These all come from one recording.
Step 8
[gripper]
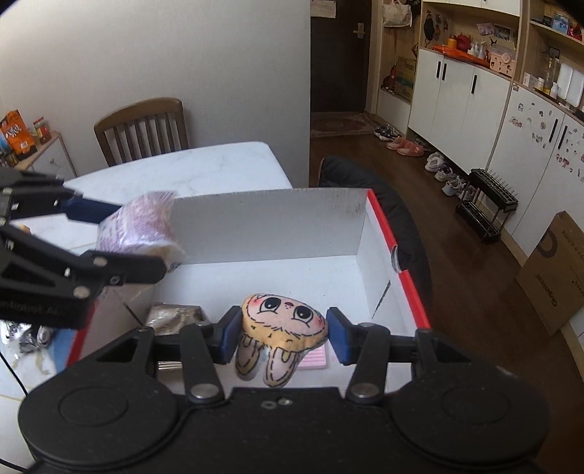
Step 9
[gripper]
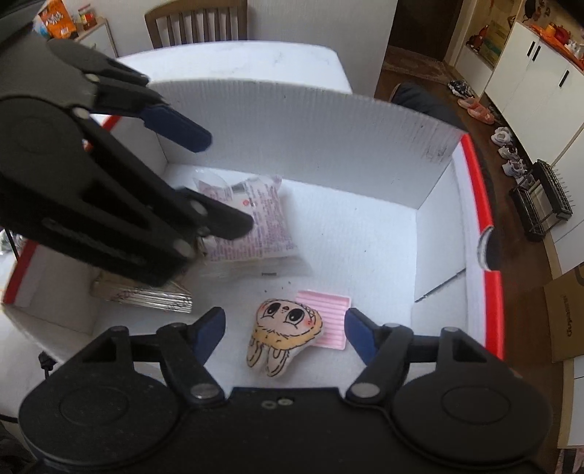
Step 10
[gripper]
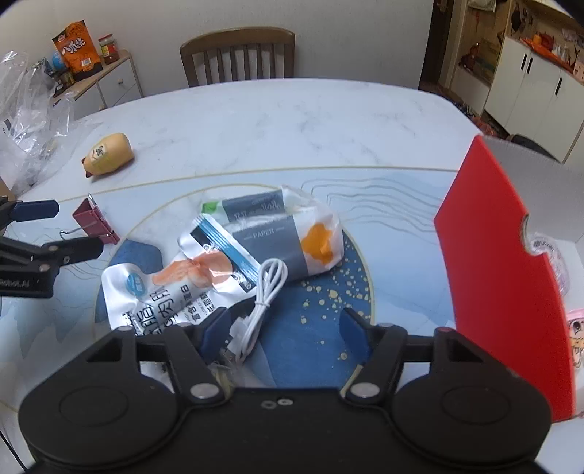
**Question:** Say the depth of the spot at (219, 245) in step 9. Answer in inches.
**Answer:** Roughly 7.7 in.

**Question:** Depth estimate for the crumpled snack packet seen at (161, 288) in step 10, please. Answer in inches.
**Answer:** That's 6.7 in.

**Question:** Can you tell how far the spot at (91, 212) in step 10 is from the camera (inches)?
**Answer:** The camera is 8.2 in from the spot at (91, 212) in step 10.

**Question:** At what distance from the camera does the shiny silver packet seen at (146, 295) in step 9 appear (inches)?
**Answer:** Looks like 7.1 in.

